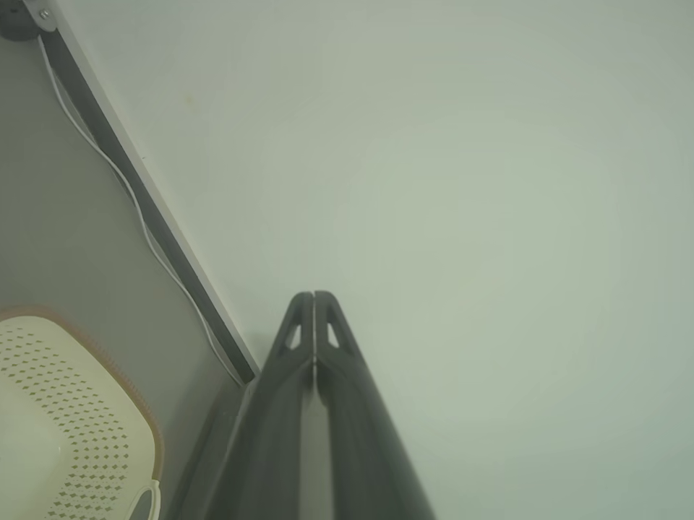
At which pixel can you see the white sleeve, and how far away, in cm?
I don't see the white sleeve anywhere in the frame.
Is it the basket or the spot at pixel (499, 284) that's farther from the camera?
That's the spot at pixel (499, 284).
